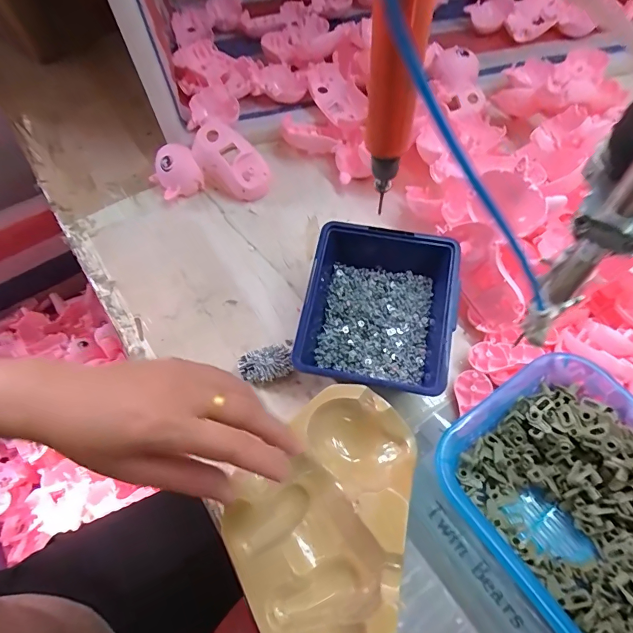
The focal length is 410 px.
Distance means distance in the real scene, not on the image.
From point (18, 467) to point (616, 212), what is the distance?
1.071 meters

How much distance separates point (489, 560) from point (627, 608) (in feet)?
0.316

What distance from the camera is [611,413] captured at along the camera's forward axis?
0.338 metres

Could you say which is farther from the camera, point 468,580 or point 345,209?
point 345,209

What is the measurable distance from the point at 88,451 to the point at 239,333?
0.236 meters

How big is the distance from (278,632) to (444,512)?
166mm

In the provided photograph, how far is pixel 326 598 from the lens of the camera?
0.312 metres

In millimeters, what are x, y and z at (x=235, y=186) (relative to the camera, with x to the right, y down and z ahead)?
(-109, -174, 549)

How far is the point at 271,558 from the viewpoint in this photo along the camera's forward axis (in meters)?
0.319

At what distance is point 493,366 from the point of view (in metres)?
0.412

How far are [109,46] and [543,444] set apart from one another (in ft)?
3.319

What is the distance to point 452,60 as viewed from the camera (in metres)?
0.591

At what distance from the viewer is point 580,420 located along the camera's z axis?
345mm

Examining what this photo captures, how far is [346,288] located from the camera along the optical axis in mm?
452

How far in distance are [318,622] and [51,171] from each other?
0.675 meters

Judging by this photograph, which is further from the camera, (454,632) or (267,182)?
(267,182)

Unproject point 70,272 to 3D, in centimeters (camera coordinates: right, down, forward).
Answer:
(-67.2, -12.0, 112.6)

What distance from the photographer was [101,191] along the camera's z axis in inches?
23.20

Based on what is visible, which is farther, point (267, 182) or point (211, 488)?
point (267, 182)

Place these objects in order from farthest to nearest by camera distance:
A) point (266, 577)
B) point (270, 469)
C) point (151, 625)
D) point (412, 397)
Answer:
point (151, 625), point (412, 397), point (266, 577), point (270, 469)

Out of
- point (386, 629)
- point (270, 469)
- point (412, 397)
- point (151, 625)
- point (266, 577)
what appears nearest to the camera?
point (270, 469)

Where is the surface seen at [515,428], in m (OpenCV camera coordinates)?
(0.179, 0.101, 0.364)

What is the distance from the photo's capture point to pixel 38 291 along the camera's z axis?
1.102 m
